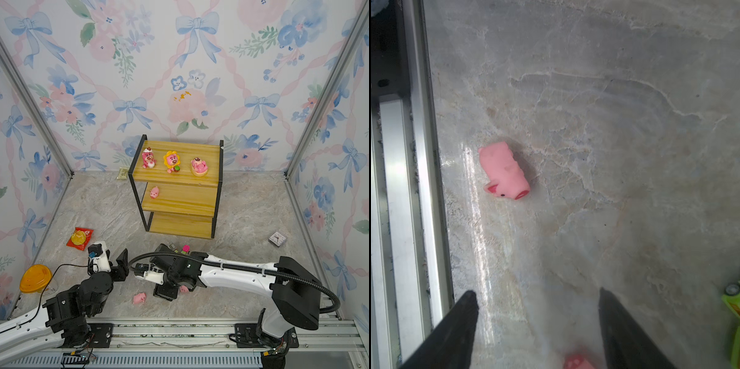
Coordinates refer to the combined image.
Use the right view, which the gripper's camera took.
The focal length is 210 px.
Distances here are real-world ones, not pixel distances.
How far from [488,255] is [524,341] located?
0.235 feet

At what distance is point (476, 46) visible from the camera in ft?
0.604

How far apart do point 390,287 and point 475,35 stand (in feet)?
0.735

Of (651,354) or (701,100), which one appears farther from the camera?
(701,100)

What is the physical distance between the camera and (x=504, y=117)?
0.181 metres

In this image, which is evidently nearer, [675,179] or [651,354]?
[651,354]

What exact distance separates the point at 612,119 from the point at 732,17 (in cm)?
13.5

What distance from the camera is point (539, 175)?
0.587 feet

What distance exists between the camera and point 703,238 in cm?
18.1

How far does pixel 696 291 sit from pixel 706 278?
13 millimetres

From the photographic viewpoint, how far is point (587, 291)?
0.174 meters

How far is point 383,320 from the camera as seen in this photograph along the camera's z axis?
164 millimetres

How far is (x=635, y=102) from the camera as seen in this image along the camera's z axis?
0.187 m

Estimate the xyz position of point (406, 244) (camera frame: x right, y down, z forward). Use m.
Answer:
(-0.130, 0.049, 0.169)

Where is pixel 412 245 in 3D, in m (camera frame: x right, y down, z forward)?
(-0.124, 0.049, 0.170)

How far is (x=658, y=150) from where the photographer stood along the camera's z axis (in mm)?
185

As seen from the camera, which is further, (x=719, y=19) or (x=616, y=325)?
(x=719, y=19)

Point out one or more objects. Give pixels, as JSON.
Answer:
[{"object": "small pink plastic pig", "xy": [576, 360]}]
